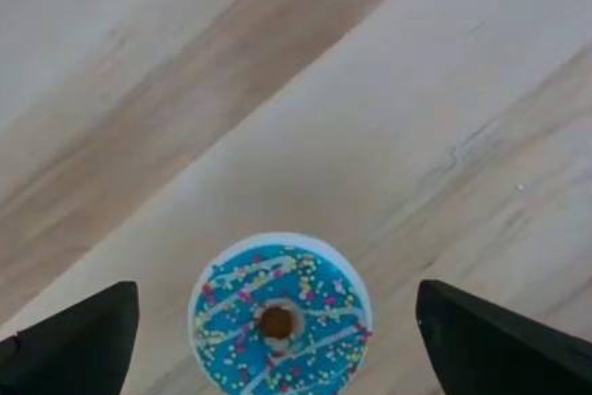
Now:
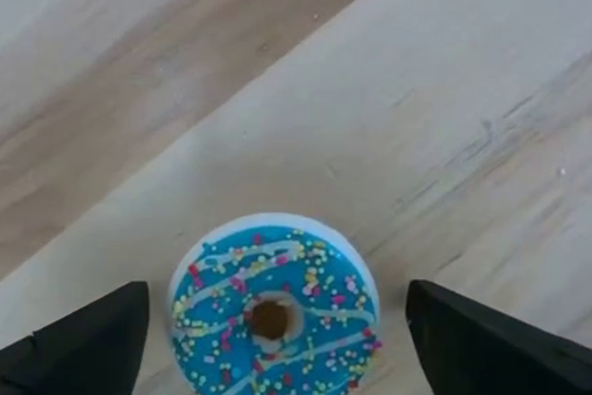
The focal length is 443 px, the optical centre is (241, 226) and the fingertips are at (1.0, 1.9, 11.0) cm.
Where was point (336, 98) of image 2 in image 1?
[322, 129]
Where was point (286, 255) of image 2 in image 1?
[281, 268]
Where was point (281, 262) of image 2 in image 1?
[278, 274]
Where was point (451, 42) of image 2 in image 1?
[418, 78]
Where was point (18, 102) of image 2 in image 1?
[49, 143]
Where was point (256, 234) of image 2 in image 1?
[255, 254]
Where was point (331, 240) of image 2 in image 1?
[319, 251]
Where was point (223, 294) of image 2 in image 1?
[234, 307]
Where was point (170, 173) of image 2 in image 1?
[182, 198]
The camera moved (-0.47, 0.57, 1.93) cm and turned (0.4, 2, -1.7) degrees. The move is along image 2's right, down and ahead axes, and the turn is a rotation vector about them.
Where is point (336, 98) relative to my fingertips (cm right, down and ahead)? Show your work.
Same point in image 1: (322, 129)
Lens distortion: small
With the camera's turn undone = (322, 129) rotated by (-0.4, -2, 1.7) degrees = (309, 135)
Parallax in y = 135 - 98 = 37 px
Pixels from centre = 135 - 226 = -91 px
Depth = (focal length * move down - pixels from centre * move ahead) / parallax = (443 * 0.57 - (-91) * 1.93) / 37 = (252.51 - (-175.63)) / 37 = 428.14 / 37 = 11.6 cm
Right of the camera = (x - centre x) * depth / focal length = (336 - 241) * 11.6 / 443 = 2.5 cm
Down from the camera = (y - centre y) * depth / focal length = (98 - 226) * 11.6 / 443 = -3.4 cm
Offset = (right, down, depth) - fingertips = (2.5, -3.4, 11.6) - (1.0, 1.9, 11.0) = (1.5, -5.3, 0.6) cm
Would closing now pinch that exact spot? no
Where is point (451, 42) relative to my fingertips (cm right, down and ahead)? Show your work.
Same point in image 1: (418, 78)
Lens distortion: small
With the camera's turn undone = (418, 78) rotated by (-0.4, -2, 1.7) degrees = (404, 88)
Parallax in x = 404 - 451 = -47 px
Pixels from centre = 404 - 241 = 163 px
Depth = (focal length * move right - pixels from centre * move ahead) / parallax = (443 * (-0.47) - 163 * 1.93) / (-47) = (-208.21 - 314.59) / (-47) = -522.8 / (-47) = 11.1 cm
Right of the camera = (x - centre x) * depth / focal length = (451 - 241) * 11.1 / 443 = 5.3 cm
Down from the camera = (y - centre y) * depth / focal length = (42 - 226) * 11.1 / 443 = -4.6 cm
Offset = (right, down, depth) - fingertips = (5.3, -4.6, 11.1) - (1.0, 1.9, 11.0) = (4.3, -6.5, 0.1) cm
Would closing now pinch that exact spot? no
